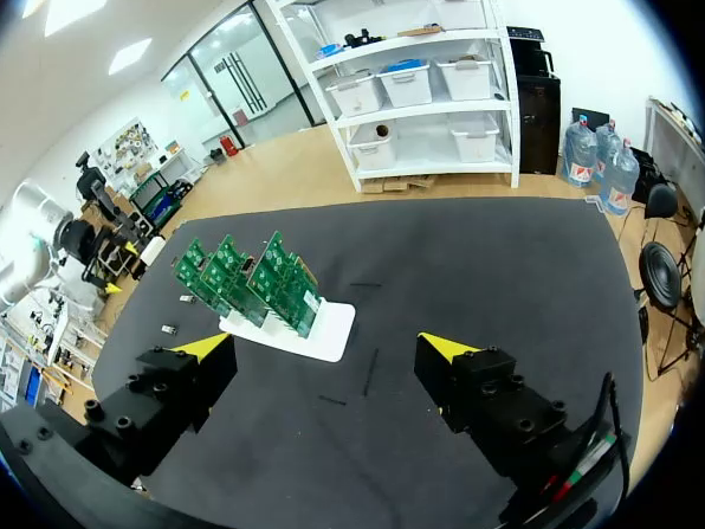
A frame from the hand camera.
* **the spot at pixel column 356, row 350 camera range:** 28.6 cm
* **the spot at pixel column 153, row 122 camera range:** 280.2 cm
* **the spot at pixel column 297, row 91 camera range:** 283.0 cm
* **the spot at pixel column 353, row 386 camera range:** 25.8 cm
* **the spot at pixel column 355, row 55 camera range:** 100.3 cm
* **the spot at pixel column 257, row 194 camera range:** 236.7 cm
